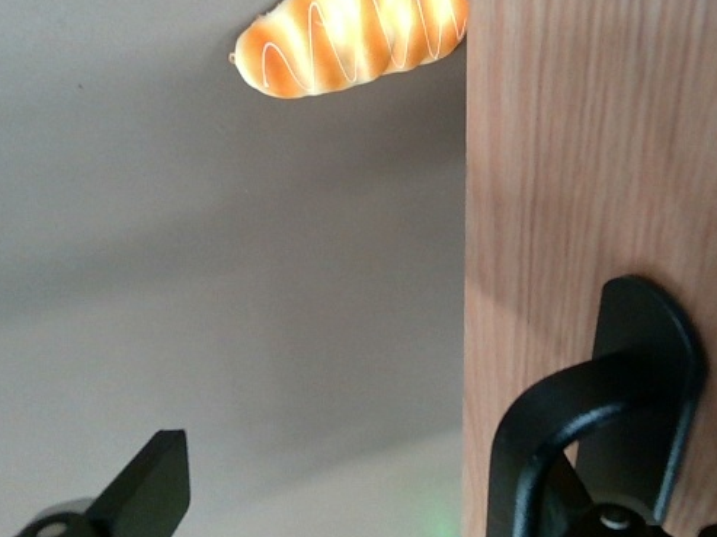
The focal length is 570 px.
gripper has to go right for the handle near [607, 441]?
Yes

